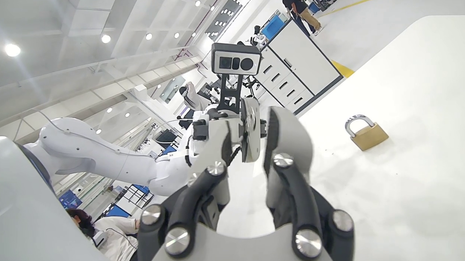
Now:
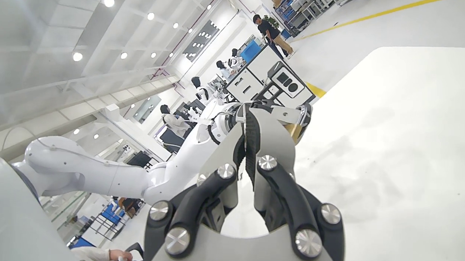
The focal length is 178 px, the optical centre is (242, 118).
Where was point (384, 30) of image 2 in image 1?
[429, 1]
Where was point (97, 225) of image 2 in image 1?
[130, 195]
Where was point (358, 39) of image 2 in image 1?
[399, 11]
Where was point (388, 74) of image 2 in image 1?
[430, 50]
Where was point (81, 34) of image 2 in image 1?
[108, 16]
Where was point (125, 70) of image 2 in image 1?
[150, 51]
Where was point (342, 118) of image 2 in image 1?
[369, 102]
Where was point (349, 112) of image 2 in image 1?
[379, 95]
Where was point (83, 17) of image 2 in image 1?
[108, 0]
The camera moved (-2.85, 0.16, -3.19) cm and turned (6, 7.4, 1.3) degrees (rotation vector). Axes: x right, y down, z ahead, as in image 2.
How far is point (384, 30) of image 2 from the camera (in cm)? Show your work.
Match in image 1: (429, 1)
Lens distortion: too large to triangulate
Estimated depth ~ 214.9 cm
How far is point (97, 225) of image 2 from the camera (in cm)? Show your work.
Match in image 1: (130, 195)
Lens distortion: too large to triangulate
Estimated depth ~ 392.8 cm
